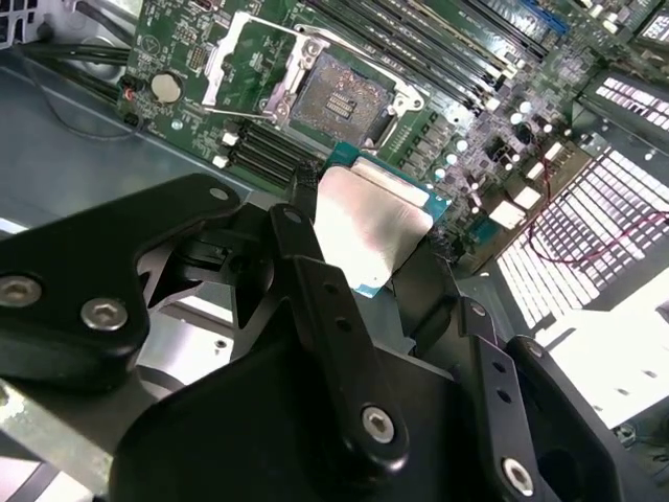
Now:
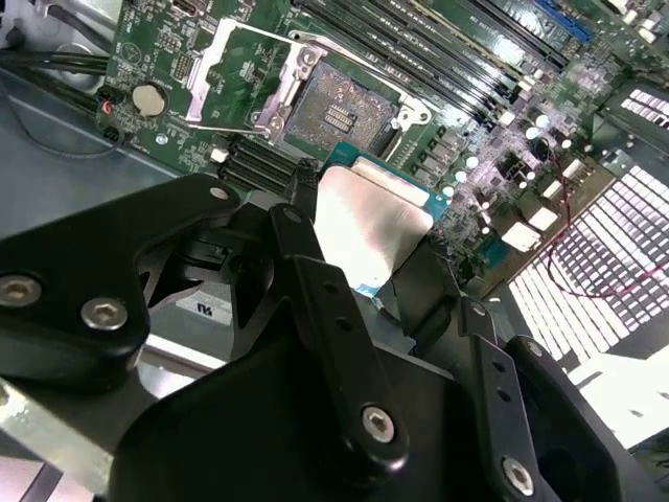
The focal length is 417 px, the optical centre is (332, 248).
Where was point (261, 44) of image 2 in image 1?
[269, 36]
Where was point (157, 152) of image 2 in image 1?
[172, 136]
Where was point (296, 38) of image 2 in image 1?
[301, 31]
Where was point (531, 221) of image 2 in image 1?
[516, 200]
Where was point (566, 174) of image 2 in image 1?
[548, 156]
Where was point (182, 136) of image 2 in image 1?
[196, 122]
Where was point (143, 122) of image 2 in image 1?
[160, 109]
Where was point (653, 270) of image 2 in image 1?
[621, 237]
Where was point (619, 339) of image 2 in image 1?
[591, 299]
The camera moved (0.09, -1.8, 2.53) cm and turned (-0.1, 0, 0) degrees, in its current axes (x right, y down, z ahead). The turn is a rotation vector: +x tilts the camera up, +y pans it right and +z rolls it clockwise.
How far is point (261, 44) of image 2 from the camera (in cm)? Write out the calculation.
Match in image 1: (269, 36)
Lens distortion: small
With the camera's turn undone = (269, 36) rotated by (0.1, 0, 0) degrees = (269, 35)
Parallax in y = 35 − 44 = -9 px, too small to triangulate
Estimated depth ≈ 24.9 cm
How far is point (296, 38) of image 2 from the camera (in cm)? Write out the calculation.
Match in image 1: (301, 31)
Lens distortion: small
With the camera's turn undone = (301, 31) rotated by (0.1, 0, 0) degrees = (301, 30)
Parallax in y = 30 − 38 = -8 px, too small to triangulate
Estimated depth ≈ 24.7 cm
